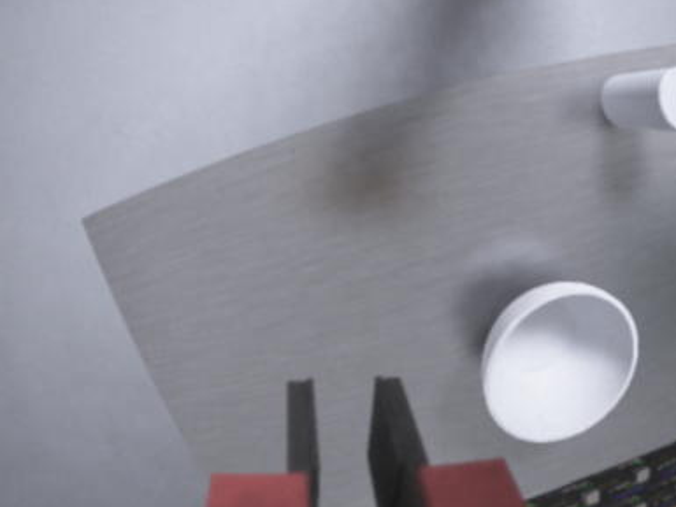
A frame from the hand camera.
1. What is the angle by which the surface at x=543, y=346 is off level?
~0 degrees.
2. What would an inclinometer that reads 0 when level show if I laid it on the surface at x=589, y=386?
~68 degrees.
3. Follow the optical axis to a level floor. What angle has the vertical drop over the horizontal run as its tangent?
~75 degrees.
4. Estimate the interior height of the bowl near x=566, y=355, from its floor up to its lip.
~4.7 cm.
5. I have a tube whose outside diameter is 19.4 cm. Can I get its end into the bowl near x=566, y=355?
No.
